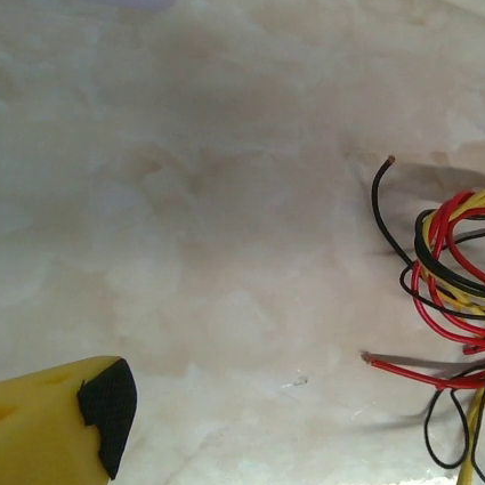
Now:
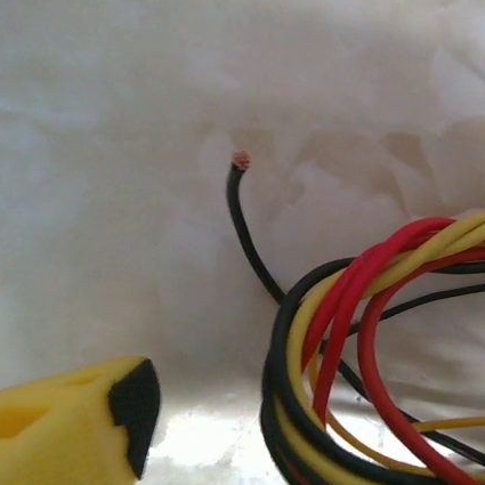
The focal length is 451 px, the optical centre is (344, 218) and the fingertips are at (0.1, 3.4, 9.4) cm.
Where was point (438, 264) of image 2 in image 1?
[470, 213]
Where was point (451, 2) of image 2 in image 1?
[452, 88]
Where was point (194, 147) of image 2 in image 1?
[342, 164]
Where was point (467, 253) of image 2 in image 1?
[481, 209]
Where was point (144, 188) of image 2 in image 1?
[321, 185]
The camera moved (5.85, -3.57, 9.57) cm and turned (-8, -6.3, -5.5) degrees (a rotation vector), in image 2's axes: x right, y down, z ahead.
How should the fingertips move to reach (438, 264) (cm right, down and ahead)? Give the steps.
Same point in image 1: (470, 213)
Lens distortion: small
With the camera's turn undone = (470, 213) rotated by (8, 6.3, 5.5) degrees = (530, 163)
Disparity in y = 163 − 264 = -101 px
Pixels from centre = 163 − 218 = -55 px
Depth = (focal length × move down − pixels from centre × move ahead) / disparity = (451 × (-3.57) − (-55) × 9.57) / (-101) = (-1610.07 − (-526.35)) / (-101) = -1083.72 / (-101) = 10.7 cm
Right of the camera = (x − centre x) × depth / focal length = (438 − 344) × 10.7 / 451 = 2.2 cm
Down from the camera = (y − centre y) × depth / focal length = (264 − 218) × 10.7 / 451 = 1.1 cm
Offset = (right, down, depth) − fingertips = (2.2, 1.1, 10.7) − (0.1, 3.4, 9.4) = (2.1, -2.3, 1.3) cm
Would the fingertips close on that exact spot? no
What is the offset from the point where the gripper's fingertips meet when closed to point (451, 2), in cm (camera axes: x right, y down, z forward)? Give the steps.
Same point in image 1: (452, 88)
Lens distortion: small
With the camera's turn undone = (452, 88) rotated by (8, 6.3, 5.5) degrees = (530, 25)
Disparity in x = 530 − 451 = 79 px
Pixels from centre = 530 − 344 = 186 px
Depth = (focal length × move right − pixels from centre × move ahead) / disparity = (451 × 5.85 − 186 × 9.57) / 79 = (2638.35 − 1780.02) / 79 = 858.33 / 79 = 10.9 cm
Right of the camera = (x − centre x) × depth / focal length = (451 − 344) × 10.9 / 451 = 2.6 cm
Down from the camera = (y − centre y) × depth / focal length = (2 − 218) × 10.9 / 451 = -5.2 cm
Offset = (right, down, depth) − fingertips = (2.6, -5.2, 10.9) − (0.1, 3.4, 9.4) = (2.5, -8.6, 1.5) cm
Would the fingertips close on that exact spot? no
